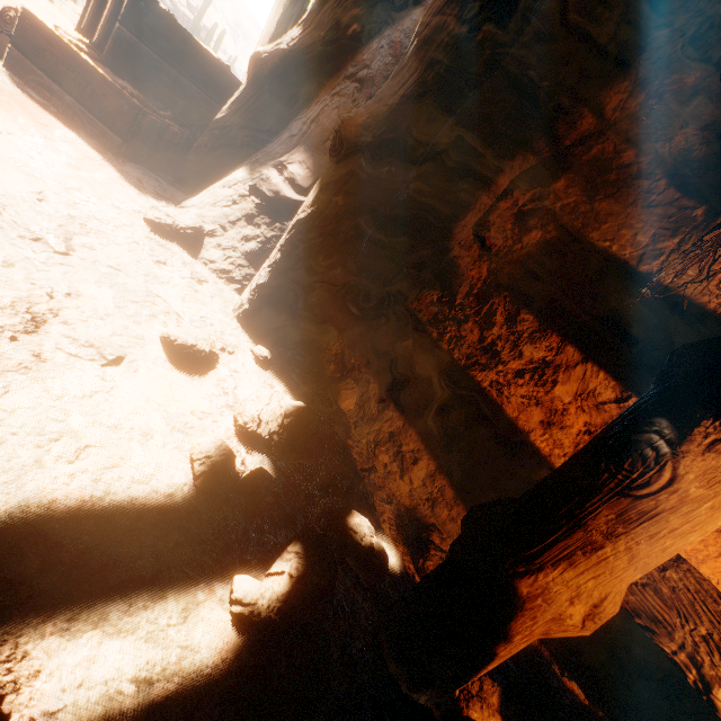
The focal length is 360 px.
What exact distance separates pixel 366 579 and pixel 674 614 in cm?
101

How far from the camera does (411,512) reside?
2137 millimetres

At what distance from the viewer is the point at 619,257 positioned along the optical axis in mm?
1692

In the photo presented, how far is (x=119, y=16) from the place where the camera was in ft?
8.75

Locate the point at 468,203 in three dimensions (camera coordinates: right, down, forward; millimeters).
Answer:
(631, -921, 2113)

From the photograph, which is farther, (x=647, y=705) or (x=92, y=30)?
(x=92, y=30)

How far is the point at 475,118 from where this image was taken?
2043 mm

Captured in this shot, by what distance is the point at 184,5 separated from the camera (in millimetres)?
23406

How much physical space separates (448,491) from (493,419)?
494mm

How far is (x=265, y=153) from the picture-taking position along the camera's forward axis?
9.40ft

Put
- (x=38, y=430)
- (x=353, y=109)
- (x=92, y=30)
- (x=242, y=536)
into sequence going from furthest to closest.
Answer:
1. (x=92, y=30)
2. (x=353, y=109)
3. (x=242, y=536)
4. (x=38, y=430)

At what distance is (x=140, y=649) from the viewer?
842mm

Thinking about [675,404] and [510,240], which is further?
[510,240]

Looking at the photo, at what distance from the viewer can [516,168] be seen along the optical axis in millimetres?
2018

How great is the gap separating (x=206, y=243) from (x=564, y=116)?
2329mm

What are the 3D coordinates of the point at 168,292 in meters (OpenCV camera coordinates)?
(-1.07, -0.38, 2.02)

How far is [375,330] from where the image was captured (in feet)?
7.67

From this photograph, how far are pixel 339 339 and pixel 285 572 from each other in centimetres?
165

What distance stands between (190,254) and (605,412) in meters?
2.67

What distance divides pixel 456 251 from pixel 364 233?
0.57m

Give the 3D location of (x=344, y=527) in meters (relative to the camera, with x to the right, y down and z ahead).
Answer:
(-0.07, 0.70, 1.50)

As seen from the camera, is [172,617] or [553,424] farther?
[553,424]

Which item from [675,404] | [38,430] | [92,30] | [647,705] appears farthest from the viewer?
[92,30]
